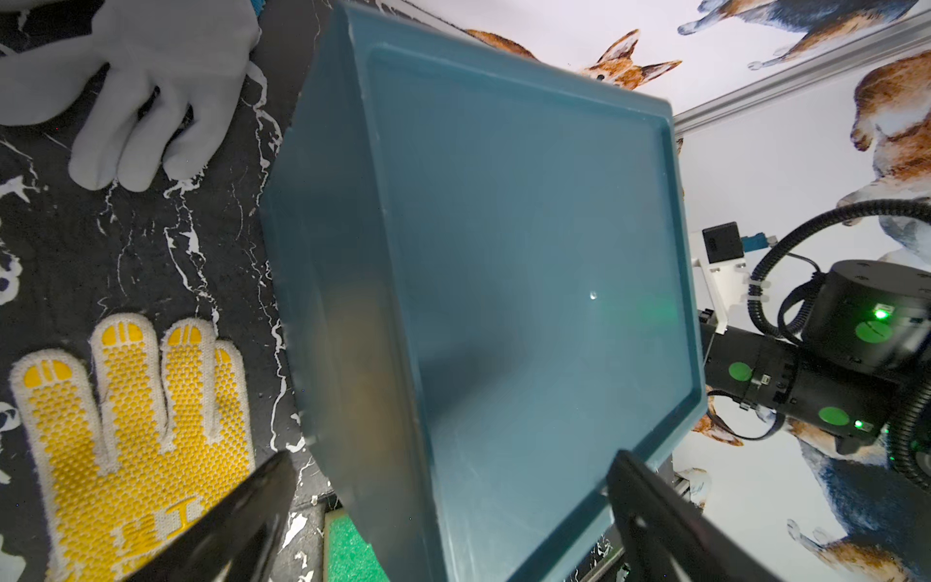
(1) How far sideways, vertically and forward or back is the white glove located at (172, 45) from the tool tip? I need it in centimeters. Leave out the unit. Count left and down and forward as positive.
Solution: 18.9, -12.4, 19.9
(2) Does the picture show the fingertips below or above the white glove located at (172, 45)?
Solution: below
